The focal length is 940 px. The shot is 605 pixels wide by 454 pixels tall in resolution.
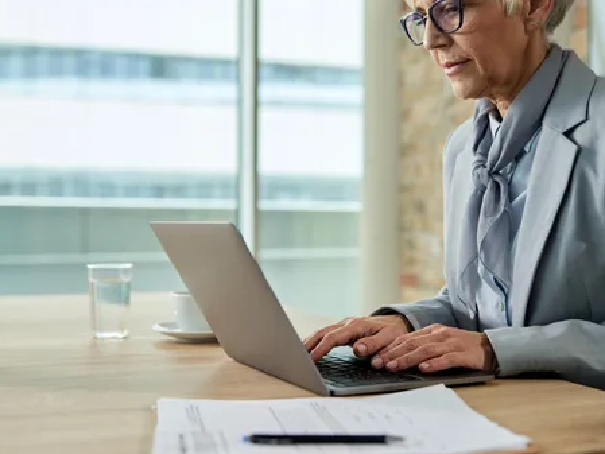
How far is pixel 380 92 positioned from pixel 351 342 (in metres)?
3.00

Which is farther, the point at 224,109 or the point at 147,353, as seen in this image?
the point at 224,109

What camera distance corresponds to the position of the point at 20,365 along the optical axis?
4.01ft

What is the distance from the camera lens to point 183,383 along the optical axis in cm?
111

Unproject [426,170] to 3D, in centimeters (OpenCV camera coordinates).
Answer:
(51, -23, 388)

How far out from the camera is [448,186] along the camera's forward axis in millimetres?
1686

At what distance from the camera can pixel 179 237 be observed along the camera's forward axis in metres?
1.23

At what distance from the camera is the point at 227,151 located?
450cm

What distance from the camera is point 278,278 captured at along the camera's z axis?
4.56m

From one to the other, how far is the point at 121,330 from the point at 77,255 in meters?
2.71

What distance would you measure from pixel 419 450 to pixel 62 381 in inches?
20.4

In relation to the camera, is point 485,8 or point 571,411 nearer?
point 571,411

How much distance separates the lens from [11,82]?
3951 millimetres

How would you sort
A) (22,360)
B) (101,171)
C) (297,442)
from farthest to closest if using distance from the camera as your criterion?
(101,171)
(22,360)
(297,442)

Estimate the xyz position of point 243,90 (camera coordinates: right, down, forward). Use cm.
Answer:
(-29, -66, 451)

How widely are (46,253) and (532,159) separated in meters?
3.05

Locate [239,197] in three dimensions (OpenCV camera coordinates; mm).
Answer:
(-307, -144, 4525)

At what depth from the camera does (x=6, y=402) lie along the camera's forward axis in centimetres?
99

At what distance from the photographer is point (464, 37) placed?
4.77ft

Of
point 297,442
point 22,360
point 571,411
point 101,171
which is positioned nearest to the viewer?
point 297,442

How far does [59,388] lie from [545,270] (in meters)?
0.68

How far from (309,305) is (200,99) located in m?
1.12

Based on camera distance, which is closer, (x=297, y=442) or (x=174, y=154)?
(x=297, y=442)
